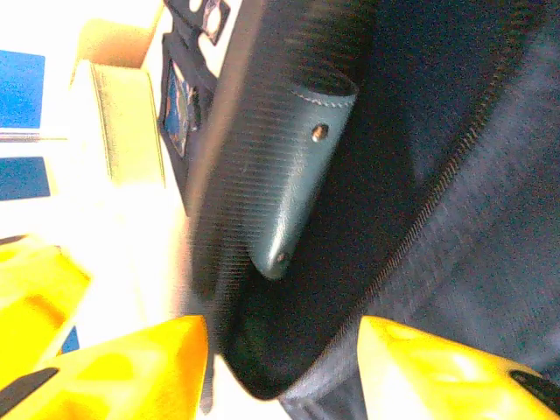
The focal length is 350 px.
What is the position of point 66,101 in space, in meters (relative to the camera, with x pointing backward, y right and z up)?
(-0.657, -0.408, 0.210)

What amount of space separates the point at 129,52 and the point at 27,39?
146 mm

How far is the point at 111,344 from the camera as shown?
74mm

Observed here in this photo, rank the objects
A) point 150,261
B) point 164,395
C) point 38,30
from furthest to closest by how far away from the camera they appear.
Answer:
point 150,261, point 38,30, point 164,395

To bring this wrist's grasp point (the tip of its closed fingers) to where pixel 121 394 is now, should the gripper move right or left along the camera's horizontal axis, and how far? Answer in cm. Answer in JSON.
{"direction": "left", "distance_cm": 2.8}

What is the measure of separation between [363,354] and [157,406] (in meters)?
0.053

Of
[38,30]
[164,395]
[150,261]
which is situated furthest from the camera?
[150,261]

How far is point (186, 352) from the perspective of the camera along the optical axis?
78 mm

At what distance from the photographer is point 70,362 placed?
0.067 metres

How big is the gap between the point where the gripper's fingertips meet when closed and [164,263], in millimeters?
560

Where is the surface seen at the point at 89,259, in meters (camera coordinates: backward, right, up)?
(-0.743, -0.410, -0.107)

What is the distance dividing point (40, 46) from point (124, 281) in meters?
0.478

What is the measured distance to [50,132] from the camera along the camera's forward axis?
29.80 inches

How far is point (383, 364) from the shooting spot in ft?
0.242

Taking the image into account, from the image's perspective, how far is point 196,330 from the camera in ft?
0.280

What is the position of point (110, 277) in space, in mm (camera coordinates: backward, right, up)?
(-755, -370, -150)

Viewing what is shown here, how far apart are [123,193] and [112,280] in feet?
1.056

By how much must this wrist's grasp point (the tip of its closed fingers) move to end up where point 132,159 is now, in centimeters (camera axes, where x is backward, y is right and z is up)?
(-43.2, -22.5, 11.1)

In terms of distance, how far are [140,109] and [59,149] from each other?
1.185 feet

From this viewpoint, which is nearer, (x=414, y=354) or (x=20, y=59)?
(x=414, y=354)

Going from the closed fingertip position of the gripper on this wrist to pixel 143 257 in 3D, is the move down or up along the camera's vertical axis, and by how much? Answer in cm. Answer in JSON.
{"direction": "down", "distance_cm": 6.5}

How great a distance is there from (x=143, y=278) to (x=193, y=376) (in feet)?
2.327

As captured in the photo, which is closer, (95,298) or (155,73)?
(155,73)

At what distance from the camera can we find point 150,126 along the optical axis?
547 millimetres

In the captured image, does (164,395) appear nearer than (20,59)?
Yes

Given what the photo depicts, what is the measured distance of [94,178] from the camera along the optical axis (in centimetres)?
55.1

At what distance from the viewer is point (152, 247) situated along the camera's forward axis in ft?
2.154
